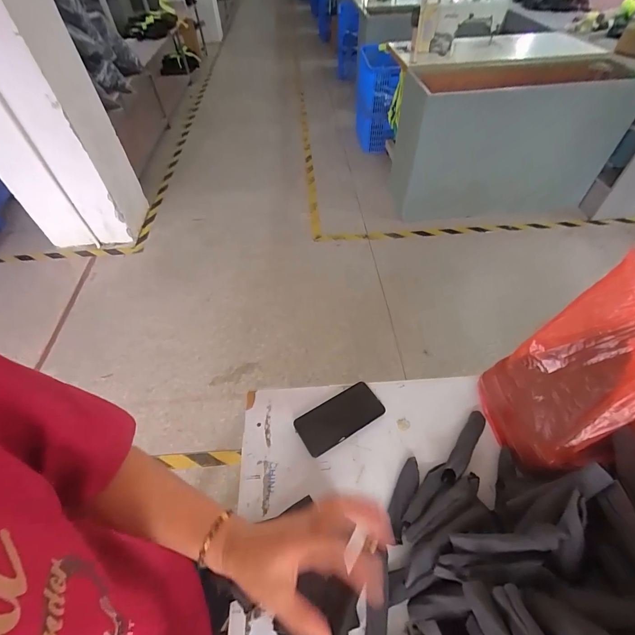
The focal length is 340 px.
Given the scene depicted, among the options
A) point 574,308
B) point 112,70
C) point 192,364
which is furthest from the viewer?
point 112,70

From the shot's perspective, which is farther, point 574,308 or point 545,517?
point 574,308

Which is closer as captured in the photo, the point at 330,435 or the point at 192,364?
the point at 330,435

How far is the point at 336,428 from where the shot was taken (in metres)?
0.622

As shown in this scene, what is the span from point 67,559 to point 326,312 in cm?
183.9

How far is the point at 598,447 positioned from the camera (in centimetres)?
49.7

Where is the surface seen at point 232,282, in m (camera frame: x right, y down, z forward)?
(-0.539, -0.221, 2.105)

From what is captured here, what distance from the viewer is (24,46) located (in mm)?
1401

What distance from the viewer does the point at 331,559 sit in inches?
11.55

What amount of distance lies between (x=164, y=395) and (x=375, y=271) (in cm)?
135.7

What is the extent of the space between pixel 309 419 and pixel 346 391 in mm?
92

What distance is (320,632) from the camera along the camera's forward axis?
0.289 meters

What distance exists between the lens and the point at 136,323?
1714mm

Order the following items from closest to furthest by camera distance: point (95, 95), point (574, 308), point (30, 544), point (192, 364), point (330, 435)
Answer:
point (30, 544) → point (574, 308) → point (330, 435) → point (192, 364) → point (95, 95)

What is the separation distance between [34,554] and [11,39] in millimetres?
1995

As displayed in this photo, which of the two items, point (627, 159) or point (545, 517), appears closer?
point (545, 517)

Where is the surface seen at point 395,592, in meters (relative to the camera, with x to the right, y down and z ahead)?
(0.108, 0.382, 0.466)

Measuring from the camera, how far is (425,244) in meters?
2.109

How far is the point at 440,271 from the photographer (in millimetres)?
2020

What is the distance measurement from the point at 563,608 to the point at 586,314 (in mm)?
360

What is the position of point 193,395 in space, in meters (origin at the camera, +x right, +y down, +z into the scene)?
(-0.585, 0.366, 1.574)

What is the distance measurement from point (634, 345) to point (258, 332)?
152.4cm

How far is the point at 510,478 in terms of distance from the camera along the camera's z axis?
0.540 meters
